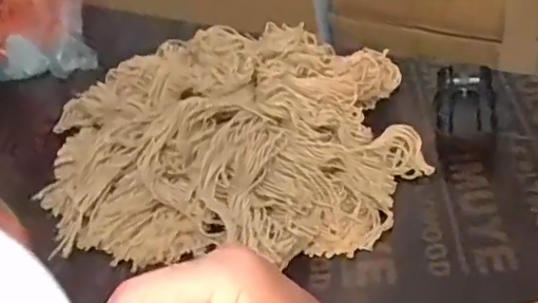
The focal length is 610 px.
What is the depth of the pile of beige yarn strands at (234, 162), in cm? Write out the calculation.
Edges: (53, 177), (434, 170)
True size ≈ 32.9 cm
Apparent size = √((434 - 53)² + (177 - 170)²) = 381 px
Depth = focal length × true size / apparent size = 610 × 32.9 / 381 = 52.7 cm
